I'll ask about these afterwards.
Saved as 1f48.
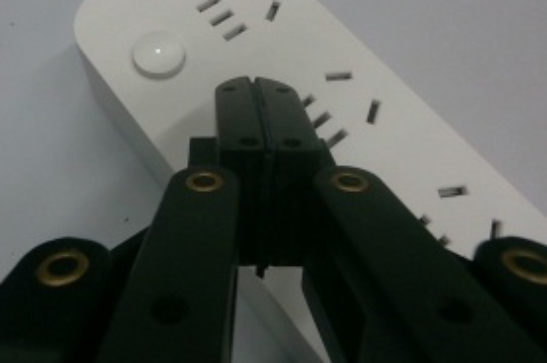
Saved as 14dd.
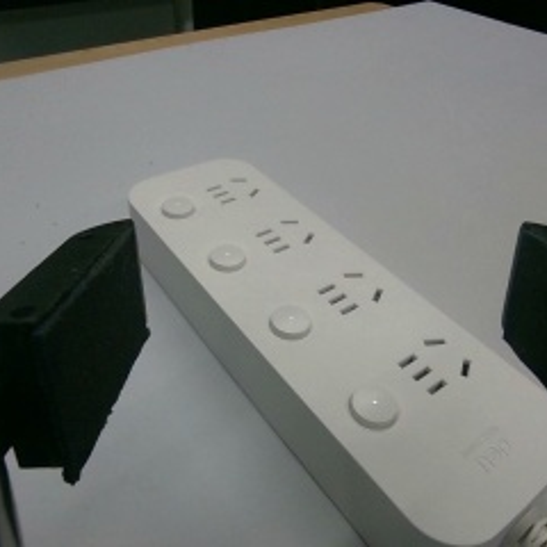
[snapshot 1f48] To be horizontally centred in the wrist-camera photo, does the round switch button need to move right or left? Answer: Right.
